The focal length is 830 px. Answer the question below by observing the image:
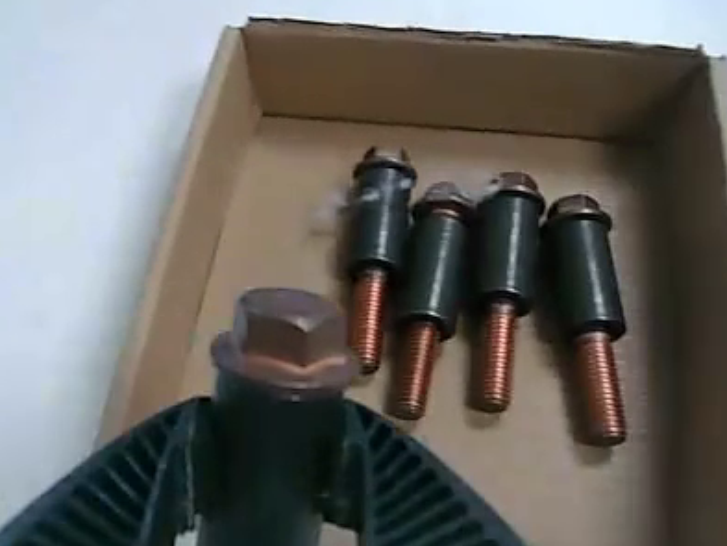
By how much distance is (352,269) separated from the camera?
0.267 metres

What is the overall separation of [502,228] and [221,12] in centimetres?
17.4

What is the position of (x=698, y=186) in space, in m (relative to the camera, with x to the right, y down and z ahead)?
(0.100, -0.026, 0.261)

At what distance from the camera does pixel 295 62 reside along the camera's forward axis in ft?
0.954

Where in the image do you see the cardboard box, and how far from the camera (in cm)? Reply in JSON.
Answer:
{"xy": [224, 158], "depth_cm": 28.6}

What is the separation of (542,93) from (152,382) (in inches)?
6.27

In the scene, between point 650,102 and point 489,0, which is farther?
point 489,0

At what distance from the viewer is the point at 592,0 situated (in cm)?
35.3

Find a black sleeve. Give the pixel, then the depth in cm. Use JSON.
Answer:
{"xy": [259, 491], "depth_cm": 12.0}

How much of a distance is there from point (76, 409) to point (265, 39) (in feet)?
0.456

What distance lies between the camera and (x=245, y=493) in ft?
0.396

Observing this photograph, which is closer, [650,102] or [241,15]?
[650,102]

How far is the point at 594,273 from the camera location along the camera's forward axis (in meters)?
0.257

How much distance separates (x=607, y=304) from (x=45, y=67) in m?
0.247

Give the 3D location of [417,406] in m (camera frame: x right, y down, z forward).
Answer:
(0.015, 0.039, 0.242)

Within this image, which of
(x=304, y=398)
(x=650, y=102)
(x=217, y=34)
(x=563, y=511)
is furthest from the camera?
(x=217, y=34)

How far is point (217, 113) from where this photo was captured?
27.5 centimetres

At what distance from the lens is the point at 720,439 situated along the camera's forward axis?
212 millimetres

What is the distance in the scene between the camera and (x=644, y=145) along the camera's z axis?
11.62 inches
